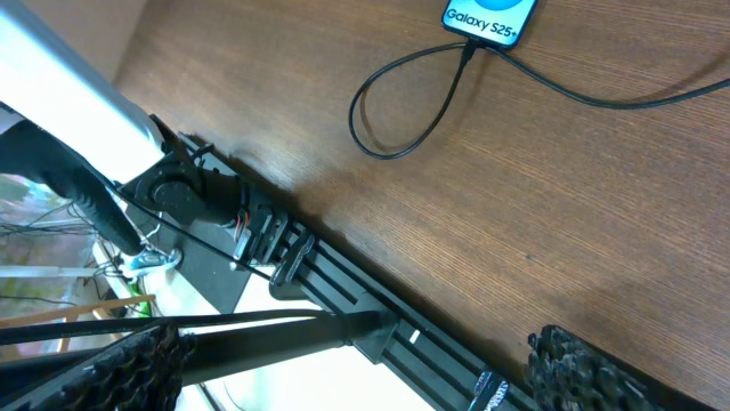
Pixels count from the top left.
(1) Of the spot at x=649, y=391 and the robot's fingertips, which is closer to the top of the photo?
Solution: the robot's fingertips
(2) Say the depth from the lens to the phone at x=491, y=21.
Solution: 347 mm
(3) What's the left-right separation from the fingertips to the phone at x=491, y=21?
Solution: right 120 mm
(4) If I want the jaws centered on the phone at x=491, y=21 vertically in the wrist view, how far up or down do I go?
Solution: up 85 mm
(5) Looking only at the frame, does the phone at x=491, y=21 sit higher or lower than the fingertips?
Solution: higher
